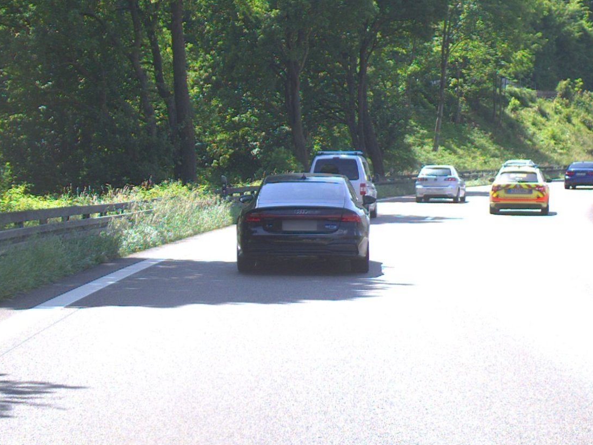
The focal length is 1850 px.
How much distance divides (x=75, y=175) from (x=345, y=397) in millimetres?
42623

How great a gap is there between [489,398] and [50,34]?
136 ft

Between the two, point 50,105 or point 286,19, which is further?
point 286,19

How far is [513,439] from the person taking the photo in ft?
34.6

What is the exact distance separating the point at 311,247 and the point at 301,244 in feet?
0.52

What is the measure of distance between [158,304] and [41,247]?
2080 mm

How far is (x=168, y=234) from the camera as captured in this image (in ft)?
116

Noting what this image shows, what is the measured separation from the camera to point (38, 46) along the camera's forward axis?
51935mm

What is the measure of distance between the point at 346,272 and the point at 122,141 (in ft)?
90.6

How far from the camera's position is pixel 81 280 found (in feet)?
81.5

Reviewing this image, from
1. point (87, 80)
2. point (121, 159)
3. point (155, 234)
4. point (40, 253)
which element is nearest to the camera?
point (40, 253)

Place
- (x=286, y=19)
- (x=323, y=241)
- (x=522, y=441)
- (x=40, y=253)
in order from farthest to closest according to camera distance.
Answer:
(x=286, y=19) > (x=323, y=241) > (x=40, y=253) > (x=522, y=441)

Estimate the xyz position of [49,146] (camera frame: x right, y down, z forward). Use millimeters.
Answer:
(-7339, -2229, 54850)

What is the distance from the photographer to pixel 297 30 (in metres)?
75.3

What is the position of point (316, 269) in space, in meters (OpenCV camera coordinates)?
(0.30, 0.70, 27.63)

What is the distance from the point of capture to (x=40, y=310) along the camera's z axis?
19.8m

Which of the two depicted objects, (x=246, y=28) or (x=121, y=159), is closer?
(x=121, y=159)

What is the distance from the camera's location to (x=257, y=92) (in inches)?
3091

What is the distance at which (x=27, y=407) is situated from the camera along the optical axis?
38.6ft

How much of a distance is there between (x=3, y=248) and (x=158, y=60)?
3631 cm

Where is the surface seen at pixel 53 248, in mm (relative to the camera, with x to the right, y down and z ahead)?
(-3066, 331, 23289)

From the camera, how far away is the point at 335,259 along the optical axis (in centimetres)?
2489

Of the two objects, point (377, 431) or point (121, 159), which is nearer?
point (377, 431)
